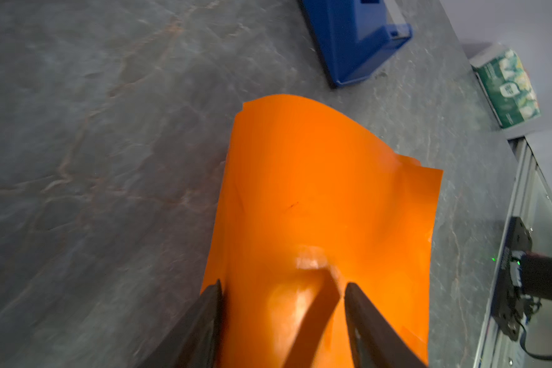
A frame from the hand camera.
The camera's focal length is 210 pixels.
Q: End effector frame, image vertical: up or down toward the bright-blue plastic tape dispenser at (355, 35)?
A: up
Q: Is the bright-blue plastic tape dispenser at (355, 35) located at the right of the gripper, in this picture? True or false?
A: true
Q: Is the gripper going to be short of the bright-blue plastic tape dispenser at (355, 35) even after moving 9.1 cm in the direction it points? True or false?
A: true
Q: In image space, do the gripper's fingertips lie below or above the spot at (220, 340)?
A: above
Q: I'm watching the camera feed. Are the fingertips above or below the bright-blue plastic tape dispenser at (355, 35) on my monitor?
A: below
